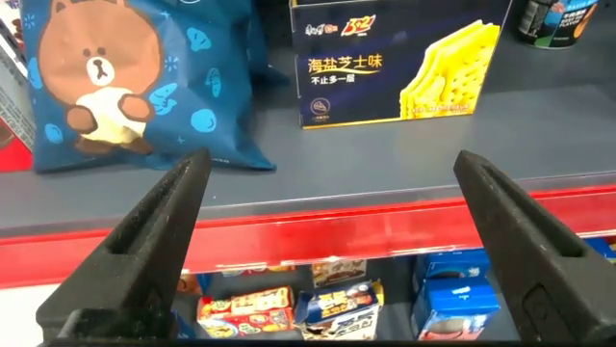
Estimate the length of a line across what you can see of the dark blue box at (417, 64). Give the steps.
Real size ≈ 16.5 cm
Edges: (295, 64), (489, 64)
Size in the image = 489 - 295 = 194 px
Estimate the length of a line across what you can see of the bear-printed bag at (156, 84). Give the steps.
Real size ≈ 16.3 cm
Edges: (29, 86), (251, 84)
Size in the image = √((251 - 29)² + (86 - 84)²) = 222 px
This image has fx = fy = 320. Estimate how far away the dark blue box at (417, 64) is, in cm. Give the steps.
Depth = focal length · real size / size in the image = 320 · 16.5 / 194 = 27.2 cm
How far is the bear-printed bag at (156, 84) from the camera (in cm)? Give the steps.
Depth = focal length · real size / size in the image = 320 · 16.3 / 222 = 23.5 cm
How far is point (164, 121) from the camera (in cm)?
22.5
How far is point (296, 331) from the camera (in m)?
0.582
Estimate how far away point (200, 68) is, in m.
0.224
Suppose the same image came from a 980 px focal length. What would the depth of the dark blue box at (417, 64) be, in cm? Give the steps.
Depth = focal length · real size / size in the image = 980 · 16.5 / 194 = 83.4 cm
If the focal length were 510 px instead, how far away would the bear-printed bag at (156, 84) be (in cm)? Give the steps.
Depth = focal length · real size / size in the image = 510 · 16.3 / 222 = 37.4 cm
